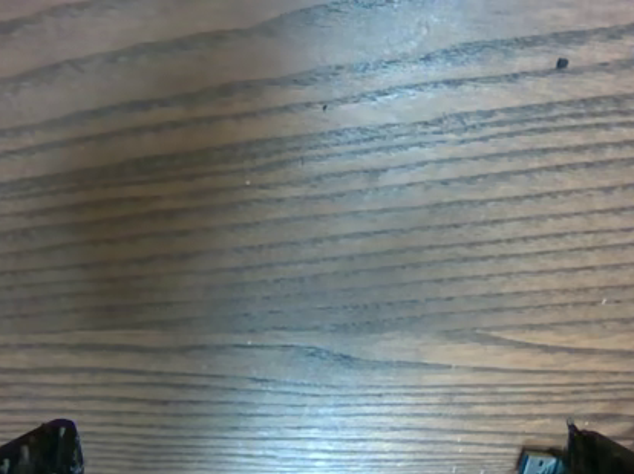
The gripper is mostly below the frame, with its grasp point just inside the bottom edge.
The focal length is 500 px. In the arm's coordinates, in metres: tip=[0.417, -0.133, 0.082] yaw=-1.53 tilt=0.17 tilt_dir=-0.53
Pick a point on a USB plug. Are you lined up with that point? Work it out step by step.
USB plug: at (542, 462)
Going straight down, the gripper lands at: (305, 294)
Error right in the picture ≈ 0.102 m
Error up in the picture ≈ -0.080 m
Picture right, in the arm's axes = (cos(yaw), sin(yaw)) = (cos(-1.53), sin(-1.53)) = (0.041, -0.999)
Picture up, in the arm's axes = (-sin(yaw), cos(yaw)) = (0.999, 0.041)
Move = error right · picture right + error up · picture up = 0.102 · (0.041, -0.999) + (-0.080) · (0.999, 0.041) = (-0.076, -0.105) m
New position = tip + move = (0.417, -0.133) + (-0.076, -0.105) = (0.341, -0.238) m
Distance to move = √((-0.076)² + (-0.105)²) = 0.130 m
Lined up (within 0.02 m)? 0.130 ≥ 0.02, so no
